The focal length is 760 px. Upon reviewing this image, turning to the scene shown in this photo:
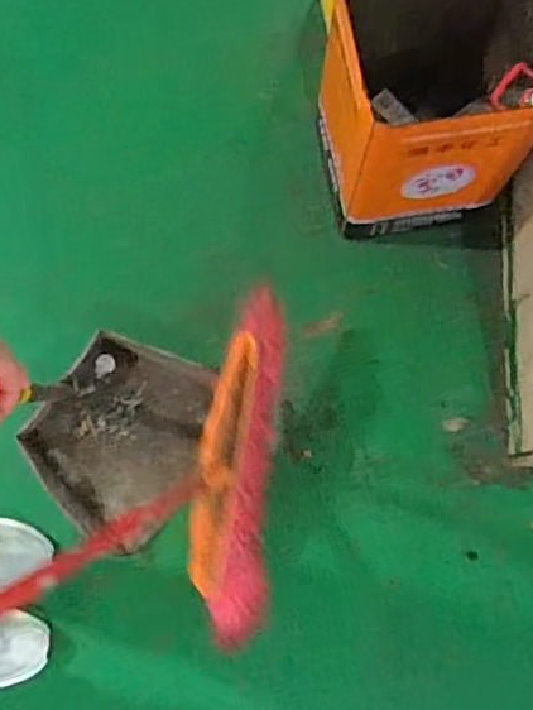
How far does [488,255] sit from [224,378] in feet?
1.434

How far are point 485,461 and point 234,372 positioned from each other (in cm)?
37.6

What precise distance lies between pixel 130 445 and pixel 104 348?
148 mm

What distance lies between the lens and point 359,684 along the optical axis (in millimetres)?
1055

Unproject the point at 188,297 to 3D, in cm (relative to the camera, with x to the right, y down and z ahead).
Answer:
(-12.4, -9.2, 120.8)

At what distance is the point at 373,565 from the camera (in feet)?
3.508

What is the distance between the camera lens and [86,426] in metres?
1.112

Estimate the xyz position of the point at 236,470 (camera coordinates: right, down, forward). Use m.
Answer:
(-0.038, 0.146, 0.965)

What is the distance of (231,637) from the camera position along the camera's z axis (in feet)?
3.466

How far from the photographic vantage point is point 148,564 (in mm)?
1088

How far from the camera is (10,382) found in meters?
0.520

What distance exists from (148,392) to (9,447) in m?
0.283

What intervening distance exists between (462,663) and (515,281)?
51.7 centimetres

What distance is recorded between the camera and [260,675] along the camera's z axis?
105.8 cm

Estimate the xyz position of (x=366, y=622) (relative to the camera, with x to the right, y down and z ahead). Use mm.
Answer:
(138, 368, 1066)

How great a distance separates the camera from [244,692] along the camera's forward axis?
41.57 inches

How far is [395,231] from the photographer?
3.646 ft

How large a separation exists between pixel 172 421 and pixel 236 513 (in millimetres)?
182
